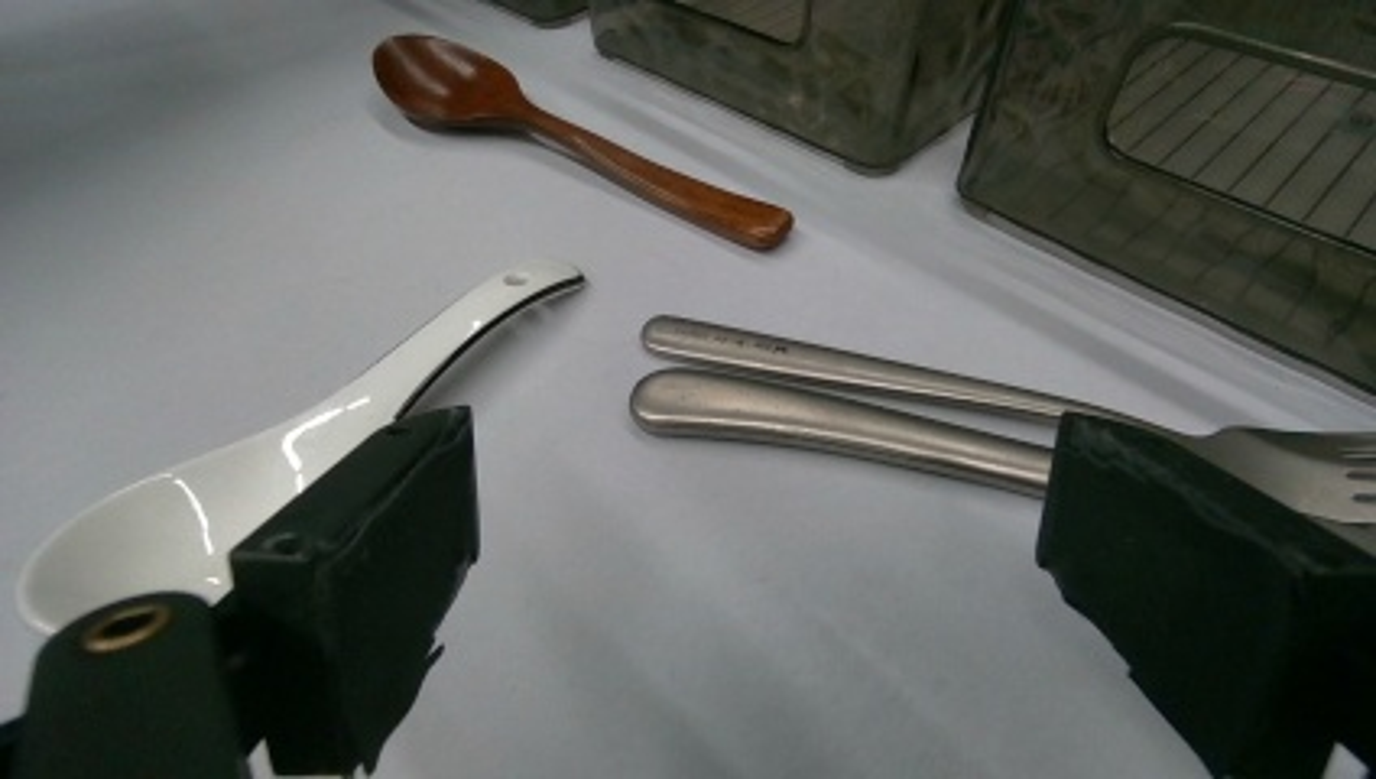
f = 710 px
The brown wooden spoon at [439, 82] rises 1.9 centimetres from the table.
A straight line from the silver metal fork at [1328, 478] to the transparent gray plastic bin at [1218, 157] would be 12.0 centimetres long.
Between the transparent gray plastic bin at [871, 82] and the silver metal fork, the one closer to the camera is the silver metal fork.
